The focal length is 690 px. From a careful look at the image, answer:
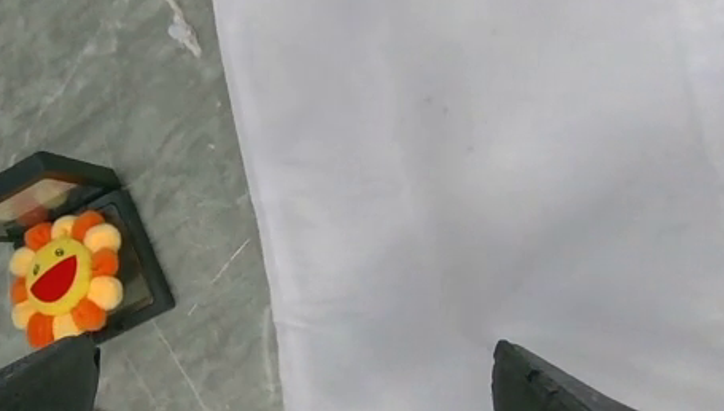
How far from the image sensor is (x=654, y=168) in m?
0.322

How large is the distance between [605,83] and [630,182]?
0.047 meters

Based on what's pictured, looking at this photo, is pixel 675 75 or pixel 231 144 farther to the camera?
pixel 231 144

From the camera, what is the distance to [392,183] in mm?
334

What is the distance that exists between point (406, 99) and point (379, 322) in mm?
108

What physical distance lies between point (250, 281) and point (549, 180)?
6.02 inches

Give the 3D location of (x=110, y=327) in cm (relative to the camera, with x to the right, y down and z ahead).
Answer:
(-13.1, 6.3, 34.5)

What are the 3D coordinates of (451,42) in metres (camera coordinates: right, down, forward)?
(0.042, -0.077, 0.342)

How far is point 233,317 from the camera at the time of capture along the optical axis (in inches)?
13.56

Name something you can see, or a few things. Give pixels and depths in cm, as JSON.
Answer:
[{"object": "brooch", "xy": [64, 279], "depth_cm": 32.6}]

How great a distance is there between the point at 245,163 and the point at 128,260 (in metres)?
0.079

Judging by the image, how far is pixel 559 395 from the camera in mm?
108

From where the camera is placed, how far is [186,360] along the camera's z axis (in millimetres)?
345

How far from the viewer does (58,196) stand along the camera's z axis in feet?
1.076

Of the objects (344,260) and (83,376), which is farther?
(344,260)

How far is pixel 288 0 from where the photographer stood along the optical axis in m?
0.356

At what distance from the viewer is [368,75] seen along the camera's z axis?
343mm

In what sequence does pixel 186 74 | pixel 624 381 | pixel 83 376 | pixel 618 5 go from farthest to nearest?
pixel 186 74
pixel 618 5
pixel 624 381
pixel 83 376
